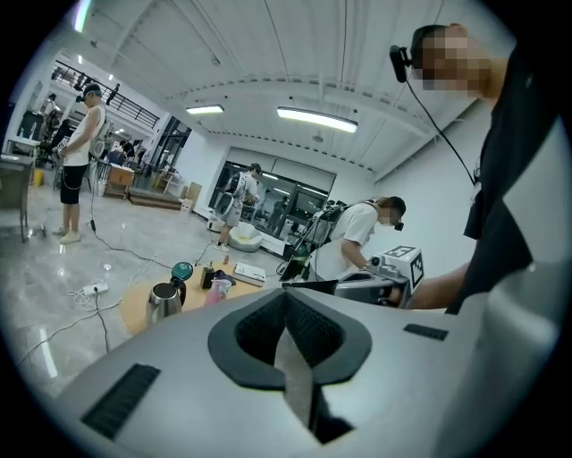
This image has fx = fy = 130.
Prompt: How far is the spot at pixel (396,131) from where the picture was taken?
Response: 140.5 centimetres

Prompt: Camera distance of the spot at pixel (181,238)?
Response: 210.1 centimetres

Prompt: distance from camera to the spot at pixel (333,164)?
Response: 310.8 centimetres

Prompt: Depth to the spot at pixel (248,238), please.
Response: 314.4 centimetres

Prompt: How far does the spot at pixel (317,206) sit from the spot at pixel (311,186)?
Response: 54.8 centimetres

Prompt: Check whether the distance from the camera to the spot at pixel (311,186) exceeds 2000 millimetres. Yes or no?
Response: yes

